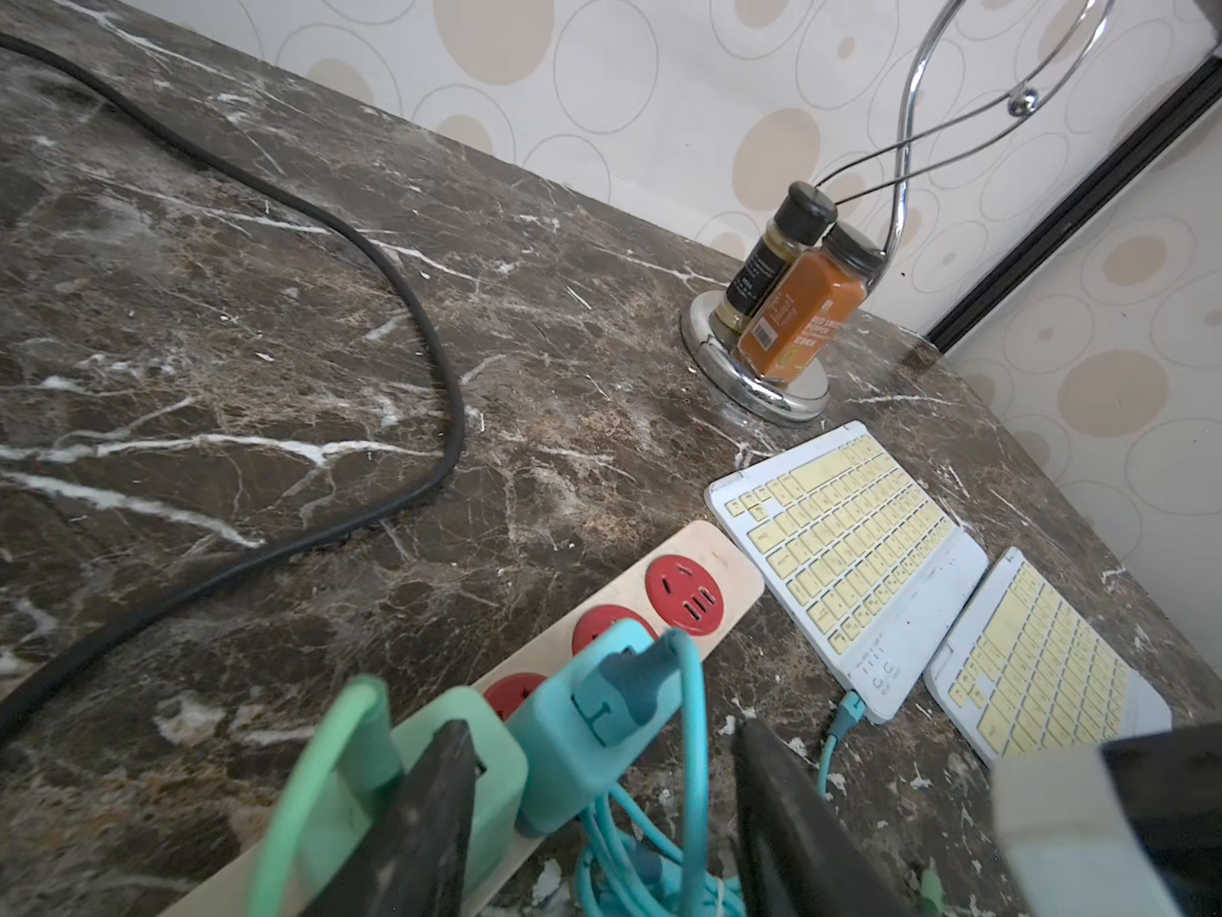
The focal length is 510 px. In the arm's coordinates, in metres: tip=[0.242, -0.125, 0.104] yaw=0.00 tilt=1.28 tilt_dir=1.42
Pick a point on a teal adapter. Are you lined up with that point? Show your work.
Teal adapter: at (586, 714)
Spot straight below the gripper: (530, 798)
Error right in the image ≈ 0.008 m
Error up in the image ≈ 0.014 m
Image right, in the arm's axes = (cos(yaw), sin(yaw)) = (cos(0.00), sin(0.00)) = (1.000, 0.000)
Image up, in the arm's axes = (-sin(yaw), cos(yaw)) = (0.000, 1.000)
Move = error right * image right + error up * image up = 0.008 * (1.000, 0.000) + 0.014 * (0.000, 1.000) = (0.008, 0.014) m
New position = tip + move = (0.242, -0.125) + (0.008, 0.014) = (0.250, -0.111) m
Distance to move = sqrt(0.008^2 + 0.014^2) = 0.016 m
Lined up (within 0.02 m)? 0.016 < 0.02, so yes
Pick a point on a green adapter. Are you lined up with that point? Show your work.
Green adapter: at (498, 762)
Spot straight below the gripper: (530, 798)
Error right in the image ≈ -0.012 m
Error up in the image ≈ 0.003 m
Image right, in the arm's axes = (cos(yaw), sin(yaw)) = (cos(0.00), sin(0.00)) = (1.000, 0.000)
Image up, in the arm's axes = (-sin(yaw), cos(yaw)) = (0.000, 1.000)
Move = error right * image right + error up * image up = -0.012 * (1.000, 0.000) + 0.003 * (0.000, 1.000) = (-0.012, 0.003) m
New position = tip + move = (0.242, -0.125) + (-0.012, 0.003) = (0.230, -0.122) m
Distance to move = sqrt((-0.012)^2 + 0.003^2) = 0.012 m
Lined up (within 0.02 m)? 0.012 < 0.02, so yes
